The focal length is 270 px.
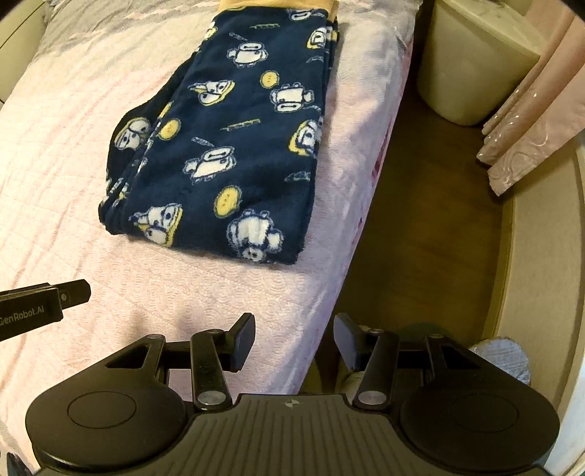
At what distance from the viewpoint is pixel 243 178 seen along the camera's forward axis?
0.276 meters

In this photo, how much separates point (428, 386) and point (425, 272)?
0.949 meters

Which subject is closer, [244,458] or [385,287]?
[244,458]

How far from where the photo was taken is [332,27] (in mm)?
326

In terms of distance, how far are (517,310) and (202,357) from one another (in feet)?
3.518

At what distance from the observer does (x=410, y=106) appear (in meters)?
0.994

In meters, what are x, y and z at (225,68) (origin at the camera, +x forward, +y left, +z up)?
(0.327, 0.092, 0.271)

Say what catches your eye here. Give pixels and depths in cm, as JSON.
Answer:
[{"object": "folded navy fleece pyjama trousers", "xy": [227, 147], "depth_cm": 31.0}]

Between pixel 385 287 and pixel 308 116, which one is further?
pixel 385 287

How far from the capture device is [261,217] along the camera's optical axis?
267 mm

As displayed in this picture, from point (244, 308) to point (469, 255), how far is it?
3.115ft

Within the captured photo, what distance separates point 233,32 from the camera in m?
0.319

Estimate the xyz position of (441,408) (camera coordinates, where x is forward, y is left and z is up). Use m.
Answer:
(0.047, -0.035, -0.035)

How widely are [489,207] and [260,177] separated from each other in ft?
3.540

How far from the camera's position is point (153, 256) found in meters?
0.324

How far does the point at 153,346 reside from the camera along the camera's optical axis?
0.257 ft

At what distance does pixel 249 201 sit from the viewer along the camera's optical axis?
0.271 meters
